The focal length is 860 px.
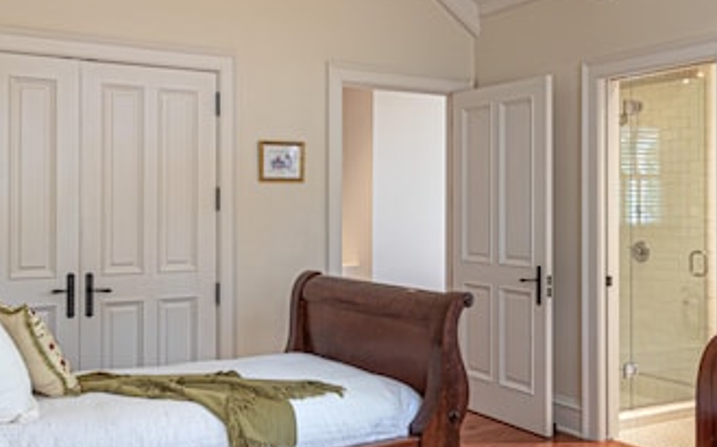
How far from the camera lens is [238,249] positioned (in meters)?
4.84

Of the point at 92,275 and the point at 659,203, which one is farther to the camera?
the point at 659,203

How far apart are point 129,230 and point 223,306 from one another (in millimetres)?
668

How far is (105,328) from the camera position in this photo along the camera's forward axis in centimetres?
450

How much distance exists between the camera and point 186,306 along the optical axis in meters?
4.71

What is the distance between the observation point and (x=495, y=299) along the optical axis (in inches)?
205

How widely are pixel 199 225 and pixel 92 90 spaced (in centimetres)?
92

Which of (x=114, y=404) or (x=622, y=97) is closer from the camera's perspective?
(x=114, y=404)

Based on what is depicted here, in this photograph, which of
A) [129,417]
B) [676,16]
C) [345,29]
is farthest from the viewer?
[345,29]

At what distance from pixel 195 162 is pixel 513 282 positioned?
6.41 ft

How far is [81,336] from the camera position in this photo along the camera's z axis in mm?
4438

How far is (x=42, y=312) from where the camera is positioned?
434cm

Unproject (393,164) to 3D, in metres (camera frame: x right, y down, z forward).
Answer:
(0.31, -0.53, 7.60)

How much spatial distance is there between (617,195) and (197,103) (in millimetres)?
2397

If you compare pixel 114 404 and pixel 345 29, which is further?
pixel 345 29

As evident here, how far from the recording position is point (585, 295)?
4.83m

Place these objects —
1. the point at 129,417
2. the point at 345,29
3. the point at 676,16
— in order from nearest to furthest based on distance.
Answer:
the point at 129,417
the point at 676,16
the point at 345,29

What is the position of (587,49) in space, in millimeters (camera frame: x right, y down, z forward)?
(1293, -985, 4748)

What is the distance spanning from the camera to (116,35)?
4420 mm

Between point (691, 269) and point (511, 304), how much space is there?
134 cm

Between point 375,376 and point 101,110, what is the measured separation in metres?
2.18

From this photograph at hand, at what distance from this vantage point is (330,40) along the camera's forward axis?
508cm

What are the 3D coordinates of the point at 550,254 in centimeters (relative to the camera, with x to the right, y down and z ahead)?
(107, 16, 480)
